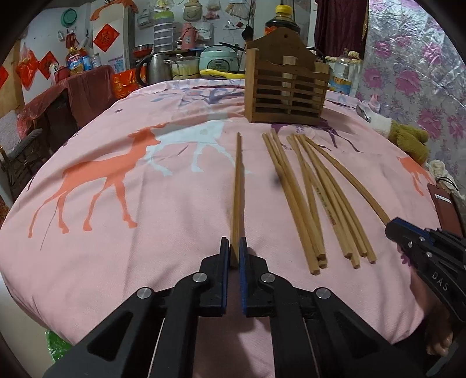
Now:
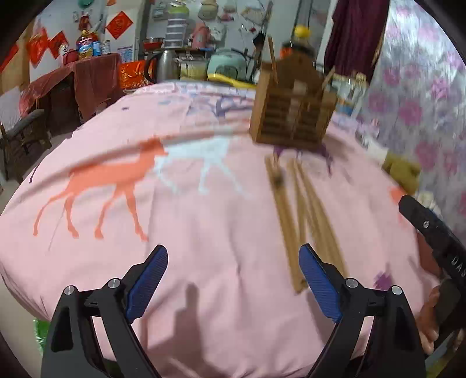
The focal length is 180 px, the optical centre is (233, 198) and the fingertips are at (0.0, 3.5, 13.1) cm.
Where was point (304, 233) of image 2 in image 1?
[315, 205]
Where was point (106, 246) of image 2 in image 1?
[94, 237]
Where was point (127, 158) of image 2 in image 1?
[118, 152]
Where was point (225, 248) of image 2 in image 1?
[223, 226]
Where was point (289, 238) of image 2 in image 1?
[299, 211]
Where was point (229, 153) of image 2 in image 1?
[224, 133]
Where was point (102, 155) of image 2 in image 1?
[93, 152]
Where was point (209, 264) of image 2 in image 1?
[205, 245]
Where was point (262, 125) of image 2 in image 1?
[256, 101]
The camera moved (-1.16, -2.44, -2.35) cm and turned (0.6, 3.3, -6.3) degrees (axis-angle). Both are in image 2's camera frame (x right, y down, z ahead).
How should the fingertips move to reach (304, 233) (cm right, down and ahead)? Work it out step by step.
Same point in image 1: (315, 205)
Lens distortion: too large to triangulate
Estimated depth ~ 19.3 cm
Right of the camera ~ 8.2 cm
Down from the camera ~ 4.1 cm
From the fingertips = (right, down, depth) - fingertips = (8.2, 4.1, 19.3) - (0.0, 3.5, 13.1) = (8.2, 0.6, 6.2) cm
Is that point where the fingertips would close? no
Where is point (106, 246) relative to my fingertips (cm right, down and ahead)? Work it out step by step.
Same point in image 1: (94, 237)
Lens distortion: too large to triangulate
Estimated depth ~ 13.8 cm
Right of the camera ~ -12.4 cm
Down from the camera ~ 4.7 cm
From the fingertips = (right, down, depth) - fingertips = (-12.4, 4.7, 13.8) - (0.0, 3.5, 13.1) = (-12.4, 1.2, 0.7) cm
Is that point where the fingertips would close? no
